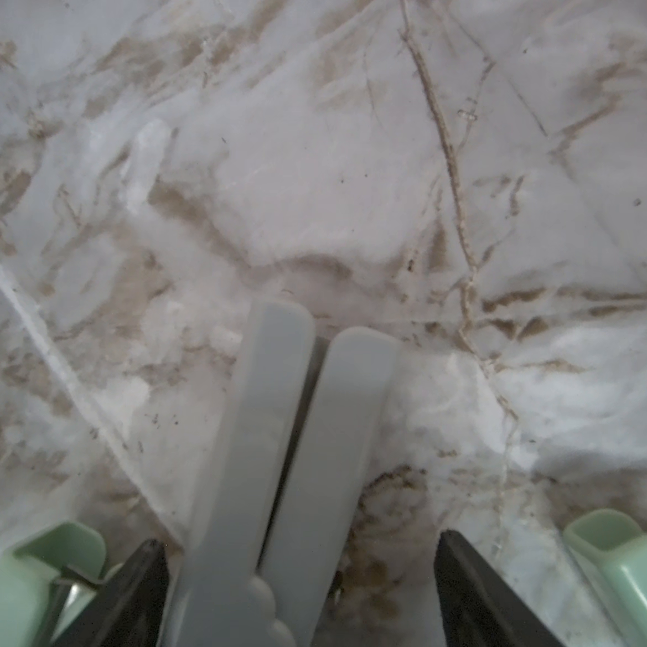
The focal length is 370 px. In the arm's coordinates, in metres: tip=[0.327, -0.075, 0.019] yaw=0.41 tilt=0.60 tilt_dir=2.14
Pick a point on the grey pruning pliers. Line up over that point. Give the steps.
Grey pruning pliers: at (246, 454)
Spot straight below the gripper: (294, 556)
Error right in the image: about -0.009 m
Error up in the image: about 0.026 m
Image right, in the arm's axes = (cos(yaw), sin(yaw)) = (cos(0.41), sin(0.41)) = (0.917, 0.399)
Image up, in the arm's axes = (-sin(yaw), cos(yaw)) = (-0.399, 0.917)
Move = error right * image right + error up * image up = -0.009 * (0.917, 0.399) + 0.026 * (-0.399, 0.917) = (-0.019, 0.020) m
New position = tip + move = (0.327, -0.075) + (-0.019, 0.020) = (0.308, -0.055) m
Length of the move = sqrt((-0.019)^2 + 0.020^2) = 0.028 m
Already lined up (within 0.02 m)? 0.028 >= 0.02, so no
